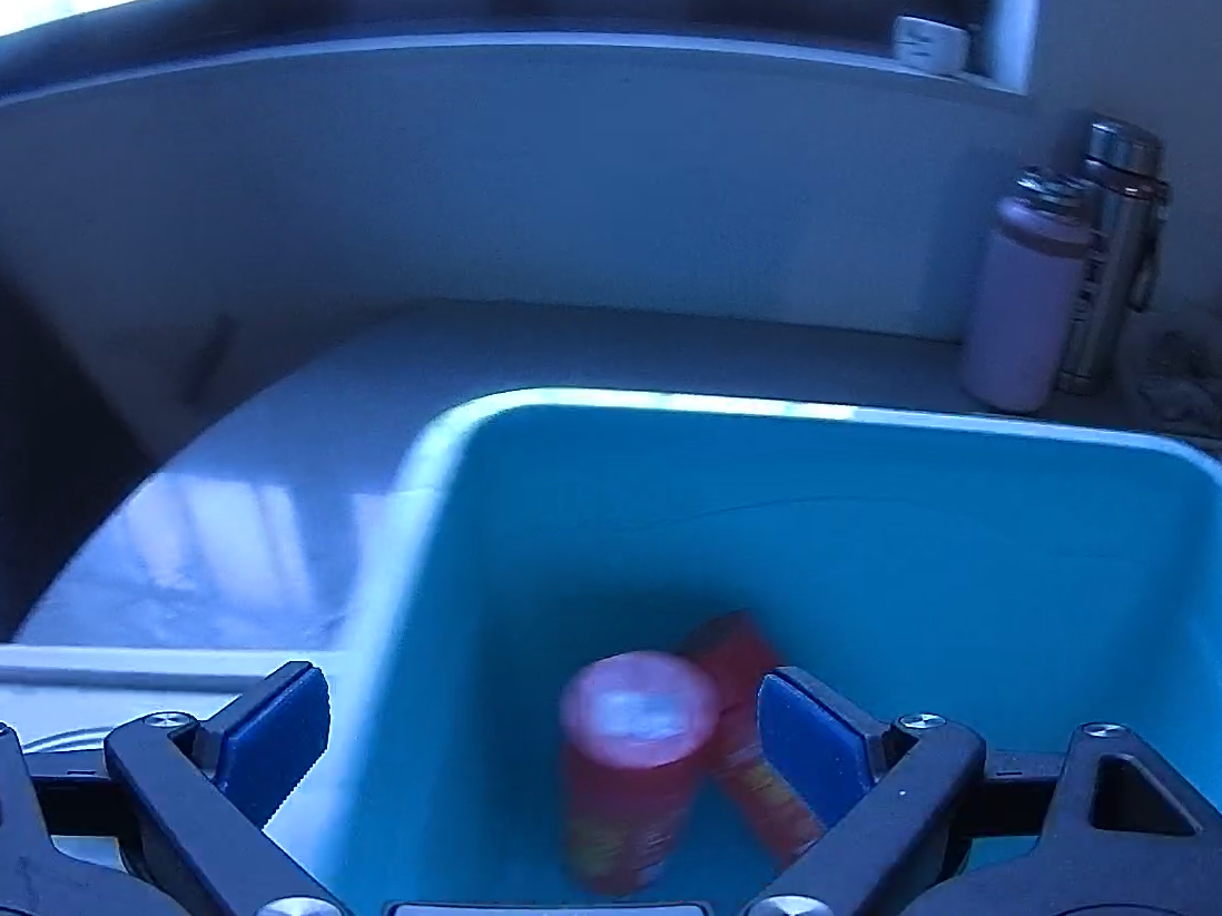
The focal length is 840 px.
Is it accurate to tell a viewer of this photo that the red bottle at (636,715) sits on the left side of the grey lid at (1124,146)? yes
Turning the image 90 degrees counterclockwise, in which half would the blue bin at (1013,579) land, top or bottom? top
If someone said the red bottle at (636,715) is to the right of the grey lid in this photo, would they be wrong? yes
If the robot turned its wrist camera as little as possible so that the blue bin at (1013,579) just slipped out of view, would it turn left or right? left
